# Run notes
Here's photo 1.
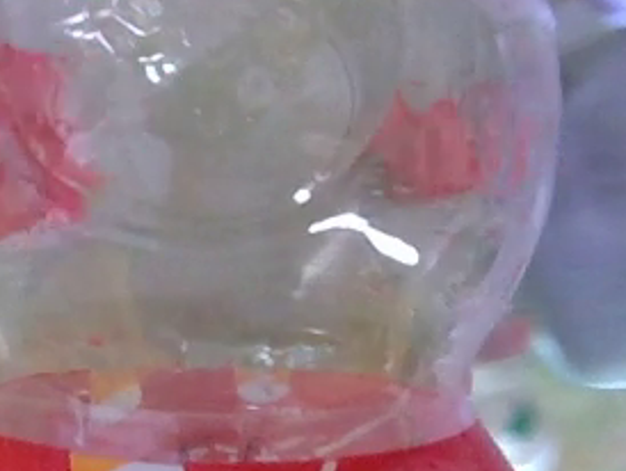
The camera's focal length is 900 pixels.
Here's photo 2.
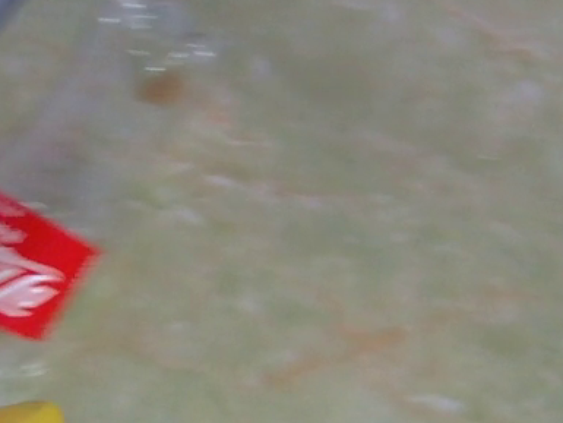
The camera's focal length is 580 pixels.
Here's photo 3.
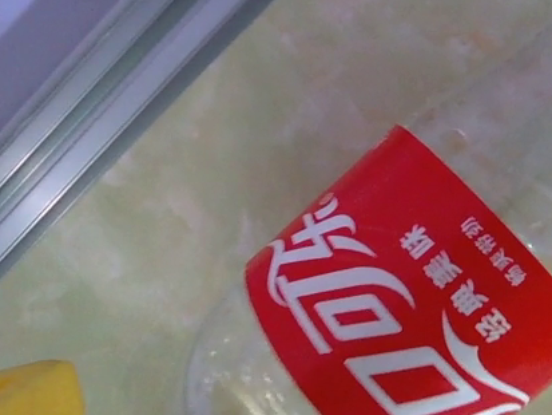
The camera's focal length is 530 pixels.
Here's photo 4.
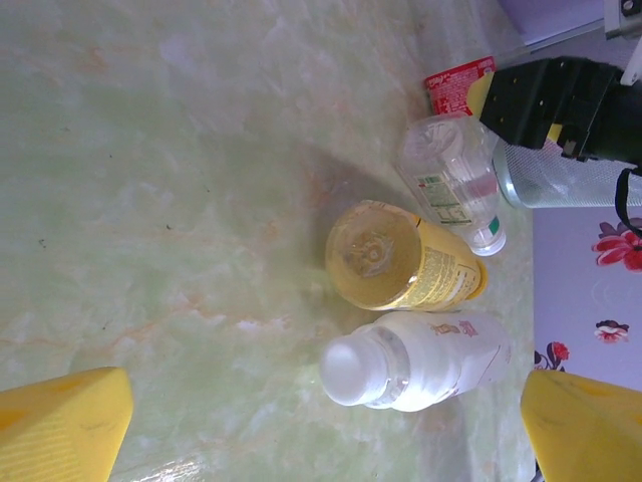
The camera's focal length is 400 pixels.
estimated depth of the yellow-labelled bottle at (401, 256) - 22 centimeters
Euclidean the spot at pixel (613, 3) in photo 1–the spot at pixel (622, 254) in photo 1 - 31 centimeters
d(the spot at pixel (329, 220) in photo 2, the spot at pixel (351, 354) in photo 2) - 7 centimeters
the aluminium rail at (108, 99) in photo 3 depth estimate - 19 centimeters
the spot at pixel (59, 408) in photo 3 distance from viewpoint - 9 centimeters
